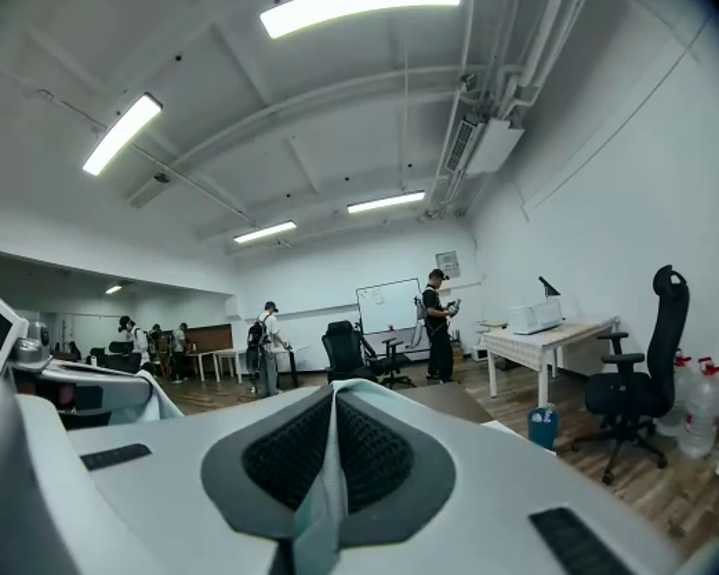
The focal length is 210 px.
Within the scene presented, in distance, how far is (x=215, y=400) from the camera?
9.332ft

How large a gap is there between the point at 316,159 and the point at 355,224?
66.97 inches

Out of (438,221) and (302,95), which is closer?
(302,95)

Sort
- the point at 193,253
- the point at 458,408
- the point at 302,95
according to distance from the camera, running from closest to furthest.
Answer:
the point at 458,408
the point at 302,95
the point at 193,253

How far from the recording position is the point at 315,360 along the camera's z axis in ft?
14.337

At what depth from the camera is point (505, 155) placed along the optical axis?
6.970ft

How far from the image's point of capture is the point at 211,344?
4759 millimetres

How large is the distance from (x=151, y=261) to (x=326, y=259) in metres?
3.379

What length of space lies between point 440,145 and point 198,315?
22.242 ft

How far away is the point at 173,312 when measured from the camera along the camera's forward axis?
498.1 centimetres

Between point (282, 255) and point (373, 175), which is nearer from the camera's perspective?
point (373, 175)

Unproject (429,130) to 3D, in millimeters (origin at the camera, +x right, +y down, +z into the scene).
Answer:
(982, -2099, 2388)

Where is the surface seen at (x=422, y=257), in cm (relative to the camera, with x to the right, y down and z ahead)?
(132.2, -63.0, 427.8)

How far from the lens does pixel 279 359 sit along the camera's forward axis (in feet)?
14.494

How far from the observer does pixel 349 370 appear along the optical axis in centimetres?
253.5

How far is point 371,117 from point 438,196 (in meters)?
2.082

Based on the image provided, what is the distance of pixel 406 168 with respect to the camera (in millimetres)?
3060

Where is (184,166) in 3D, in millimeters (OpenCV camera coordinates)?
(-2366, -1703, 2063)

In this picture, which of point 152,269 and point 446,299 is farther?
point 446,299

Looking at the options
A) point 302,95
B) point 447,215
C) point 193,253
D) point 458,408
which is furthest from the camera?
point 447,215

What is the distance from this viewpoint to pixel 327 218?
4.118m

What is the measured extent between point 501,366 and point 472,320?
3.972 ft

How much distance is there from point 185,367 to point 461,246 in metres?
7.855
